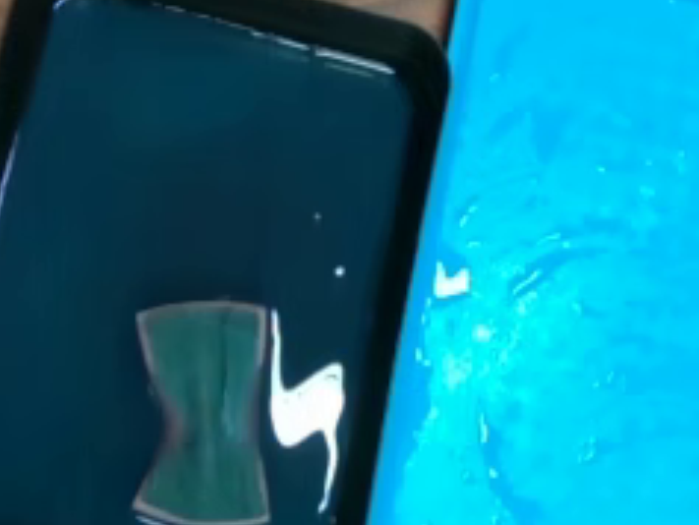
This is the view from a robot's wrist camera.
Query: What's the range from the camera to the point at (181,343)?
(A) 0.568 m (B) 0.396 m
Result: B
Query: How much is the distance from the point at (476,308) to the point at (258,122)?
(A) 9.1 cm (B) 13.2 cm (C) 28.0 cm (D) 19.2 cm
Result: B
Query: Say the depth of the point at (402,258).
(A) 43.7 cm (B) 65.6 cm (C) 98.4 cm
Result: A
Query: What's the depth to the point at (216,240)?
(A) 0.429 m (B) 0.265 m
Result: A
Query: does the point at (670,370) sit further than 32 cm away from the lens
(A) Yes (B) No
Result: A
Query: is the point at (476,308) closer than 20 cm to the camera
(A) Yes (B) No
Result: B
